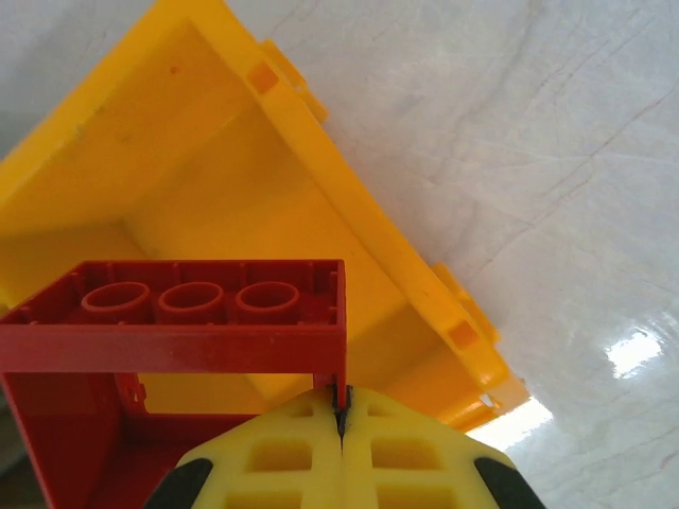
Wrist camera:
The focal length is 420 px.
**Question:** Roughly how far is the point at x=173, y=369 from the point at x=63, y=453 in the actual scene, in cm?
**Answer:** 4.2 centimetres.

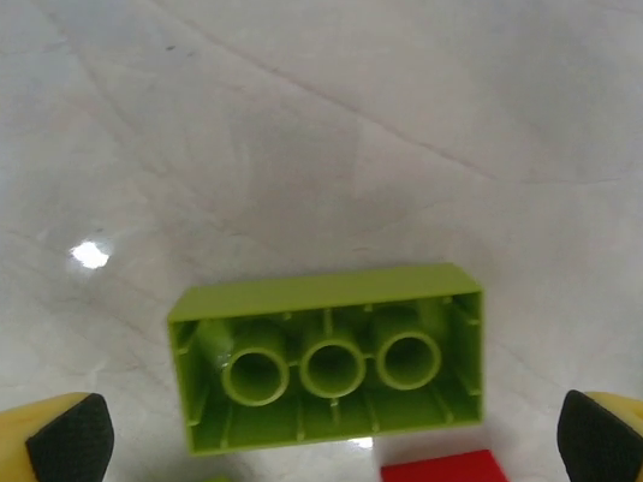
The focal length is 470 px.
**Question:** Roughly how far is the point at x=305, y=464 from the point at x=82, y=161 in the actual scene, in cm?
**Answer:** 9.5 centimetres.

